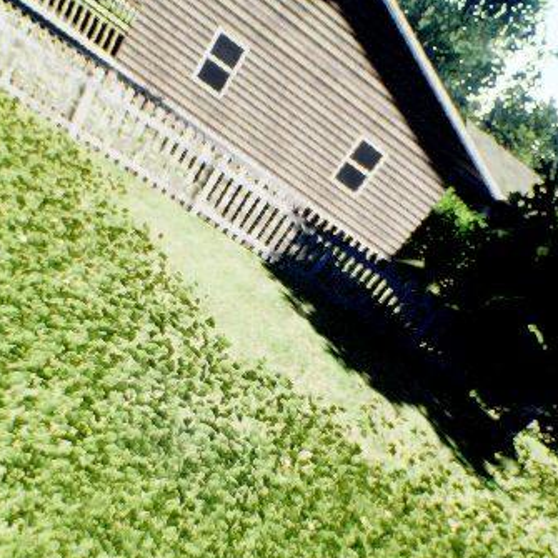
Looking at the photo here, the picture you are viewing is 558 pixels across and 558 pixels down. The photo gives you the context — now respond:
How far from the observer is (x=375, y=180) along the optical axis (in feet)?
55.3

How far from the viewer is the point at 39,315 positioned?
4.75m

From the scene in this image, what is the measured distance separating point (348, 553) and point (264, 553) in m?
1.02

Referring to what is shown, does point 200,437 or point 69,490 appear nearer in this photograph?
point 69,490

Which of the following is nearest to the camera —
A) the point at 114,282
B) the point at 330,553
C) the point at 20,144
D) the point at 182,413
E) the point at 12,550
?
the point at 12,550

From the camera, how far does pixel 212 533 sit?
3.88m

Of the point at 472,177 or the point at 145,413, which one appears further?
the point at 472,177

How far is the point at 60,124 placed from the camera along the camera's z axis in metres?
9.23

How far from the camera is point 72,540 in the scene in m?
3.09

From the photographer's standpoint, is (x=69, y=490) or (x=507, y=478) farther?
(x=507, y=478)

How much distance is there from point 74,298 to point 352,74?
42.2ft

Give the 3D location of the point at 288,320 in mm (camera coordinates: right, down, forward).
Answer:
(142, 699, 8471)

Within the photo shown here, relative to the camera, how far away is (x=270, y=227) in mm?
9869

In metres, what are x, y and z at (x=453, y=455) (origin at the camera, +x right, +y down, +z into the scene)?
(2.68, 2.75, 8.11)

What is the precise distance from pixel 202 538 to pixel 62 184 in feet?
17.9

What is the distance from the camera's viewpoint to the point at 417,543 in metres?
5.42

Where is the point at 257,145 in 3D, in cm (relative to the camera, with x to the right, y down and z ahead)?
(-70, -394, 1670)

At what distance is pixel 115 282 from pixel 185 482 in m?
2.83

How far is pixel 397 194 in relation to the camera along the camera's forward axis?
16944 mm

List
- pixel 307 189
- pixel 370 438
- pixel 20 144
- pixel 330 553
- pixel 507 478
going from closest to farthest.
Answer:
pixel 330 553, pixel 370 438, pixel 20 144, pixel 507 478, pixel 307 189

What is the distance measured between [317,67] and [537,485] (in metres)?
12.2

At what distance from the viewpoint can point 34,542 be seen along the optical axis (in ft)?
9.66

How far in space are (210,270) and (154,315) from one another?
234 cm
